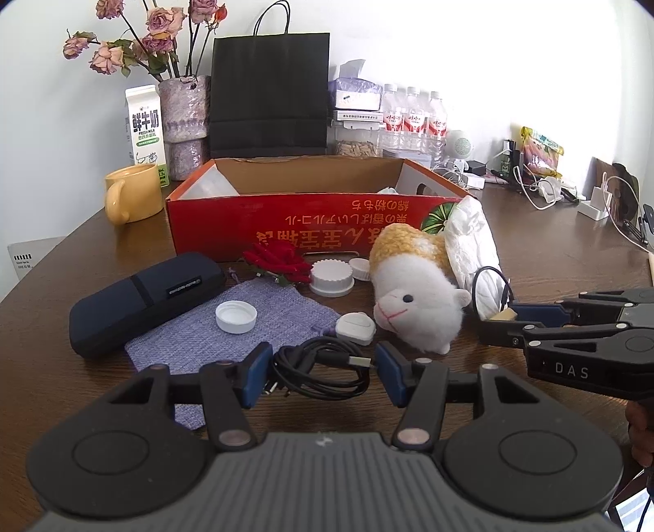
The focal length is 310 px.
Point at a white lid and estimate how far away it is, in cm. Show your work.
Position in the image: (332, 279)
Endpoints: (310, 278), (352, 278)
Size in pixels = 352 − 310 = 42 px
Physical size ≈ 3.5 cm
Depth = focal length × physical size / size in pixels = 310 × 3.5 / 42 = 25.8 cm
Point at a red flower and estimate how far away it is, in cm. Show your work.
Position in the image: (280, 257)
Endpoints: (253, 245), (310, 270)
Size in pixels = √((310 − 253)² + (270 − 245)²) = 62 px
Physical size ≈ 5.3 cm
Depth = focal length × physical size / size in pixels = 310 × 5.3 / 62 = 26.5 cm
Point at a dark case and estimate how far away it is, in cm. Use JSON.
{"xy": [142, 302], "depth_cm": 19.3}
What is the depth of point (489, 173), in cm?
76.7
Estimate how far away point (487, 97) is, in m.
0.677
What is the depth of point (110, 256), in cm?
31.3
